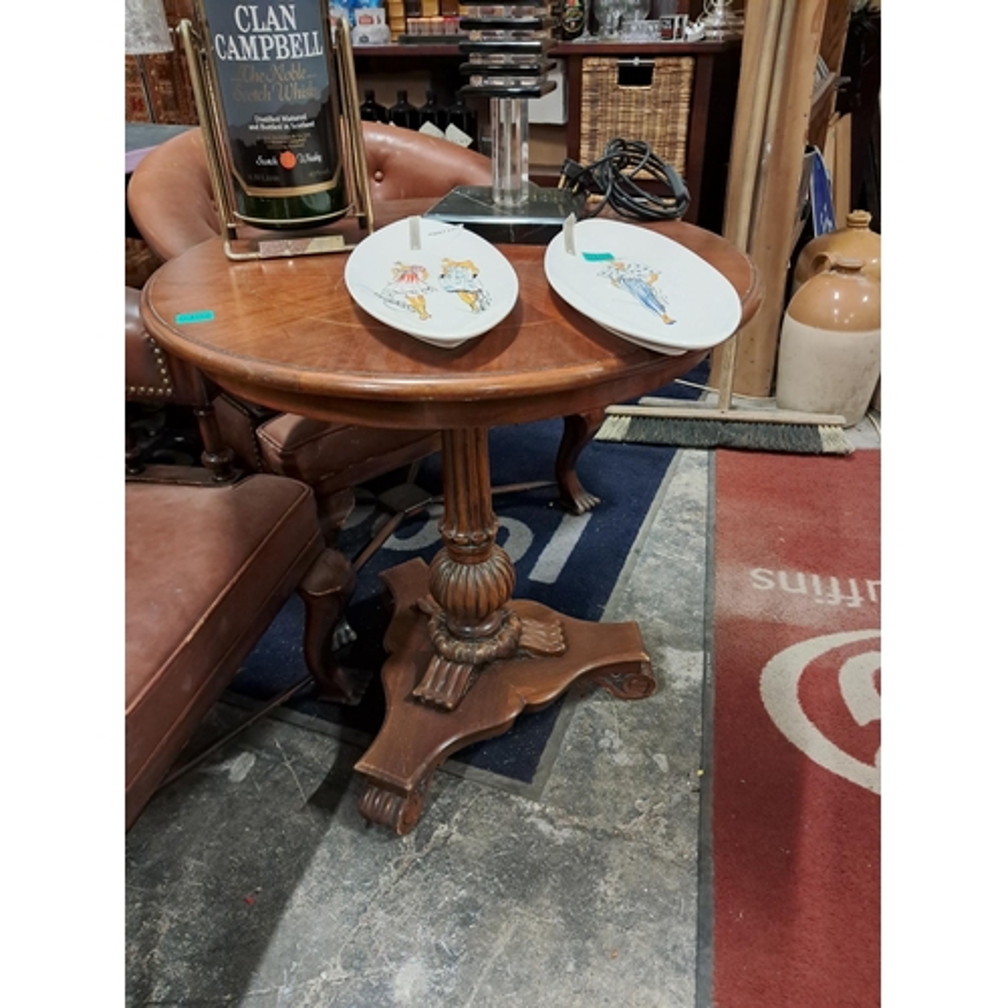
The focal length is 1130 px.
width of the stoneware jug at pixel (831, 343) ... 0.22 meters.
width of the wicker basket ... 0.24 meters.
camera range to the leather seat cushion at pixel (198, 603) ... 1.32 meters.
